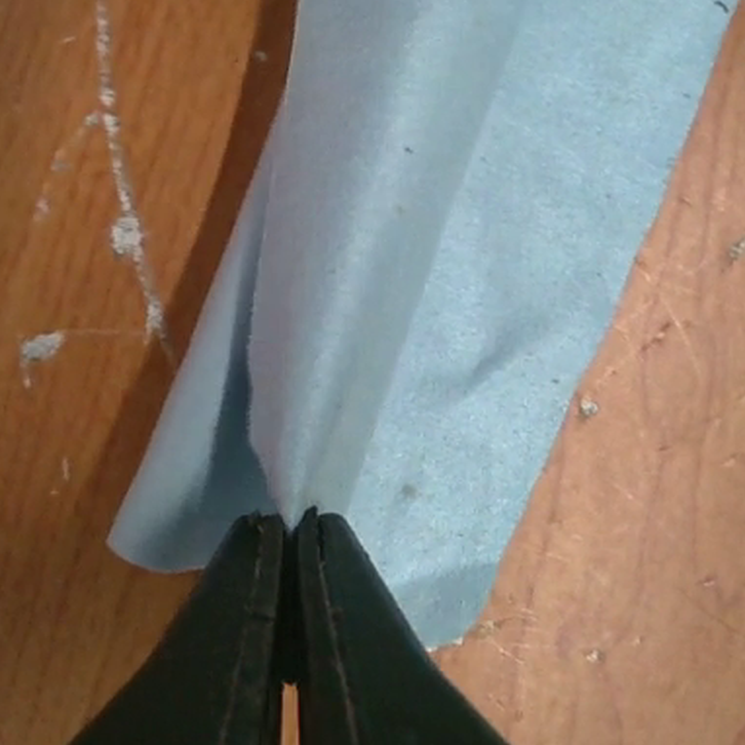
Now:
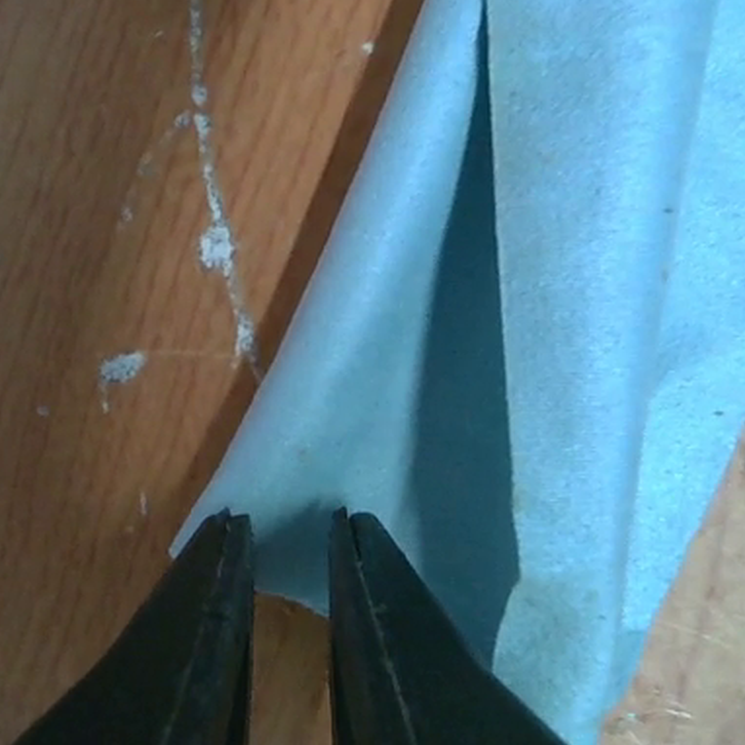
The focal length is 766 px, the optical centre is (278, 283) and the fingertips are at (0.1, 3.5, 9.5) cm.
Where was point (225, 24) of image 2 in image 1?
[130, 31]
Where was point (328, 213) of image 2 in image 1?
[230, 206]
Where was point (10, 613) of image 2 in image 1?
out of view
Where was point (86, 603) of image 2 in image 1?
[15, 562]
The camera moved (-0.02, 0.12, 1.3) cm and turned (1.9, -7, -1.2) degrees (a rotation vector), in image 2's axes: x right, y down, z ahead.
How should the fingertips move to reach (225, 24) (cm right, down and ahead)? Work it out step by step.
Same point in image 1: (130, 31)
Lens distortion: small
Corrected for the turn = (130, 31) rotated by (-1.9, 7, 1.2) degrees = (231, 61)
Parallax in y = 61 − 24 = 37 px
Pixels from centre = 61 − 283 = -222 px
Depth = (focal length × move down − pixels from centre × move ahead) / parallax = (766 × 0.12 − (-222) × 1.3) / 37 = (91.92 − (-288.6)) / 37 = 380.52 / 37 = 10.3 cm
Right of the camera = (x − centre x) × depth / focal length = (225 − 278) × 10.3 / 766 = -0.7 cm
Down from the camera = (y − centre y) × depth / focal length = (24 − 283) × 10.3 / 766 = -3.5 cm
Offset = (right, down, depth) − fingertips = (-0.7, -3.5, 10.3) − (0.1, 3.5, 9.5) = (-0.8, -7.0, 0.8) cm
Would closing now pinch that exact spot? no
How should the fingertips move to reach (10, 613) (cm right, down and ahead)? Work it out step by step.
Same point in image 1: out of view, so can't triangulate
Depth by eye ≈ 10.6 cm
Right of the camera = (x − centre x) × depth / focal length = (10 − 278) × 10.6 / 766 = -3.7 cm
Down from the camera = (y − centre y) × depth / focal length = (613 − 283) × 10.6 / 766 = 4.6 cm
Offset = (right, down, depth) − fingertips = (-3.7, 4.6, 10.6) − (0.1, 3.5, 9.5) = (-3.8, 1.1, 1.1) cm
Would closing now pinch that exact spot? maybe
